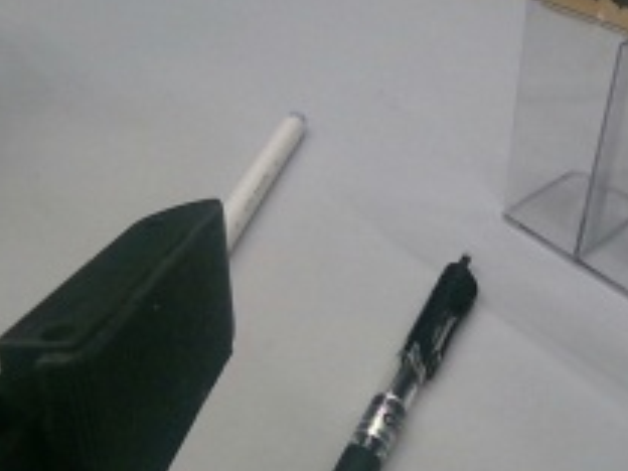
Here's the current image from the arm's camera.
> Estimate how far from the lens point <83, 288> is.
About 0.075 metres.
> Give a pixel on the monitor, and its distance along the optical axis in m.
I don't see a monitor.
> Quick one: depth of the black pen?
About 0.210 metres.
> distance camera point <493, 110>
About 0.362 metres.
